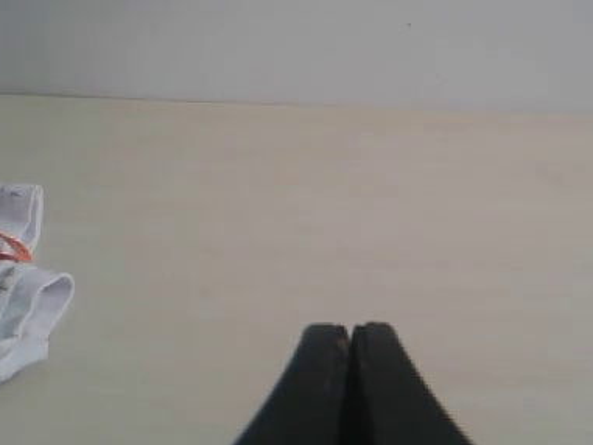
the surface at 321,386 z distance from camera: 9.6 centimeters.
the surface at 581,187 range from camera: 57.4 centimeters.
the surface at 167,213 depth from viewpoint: 52.9 centimeters.
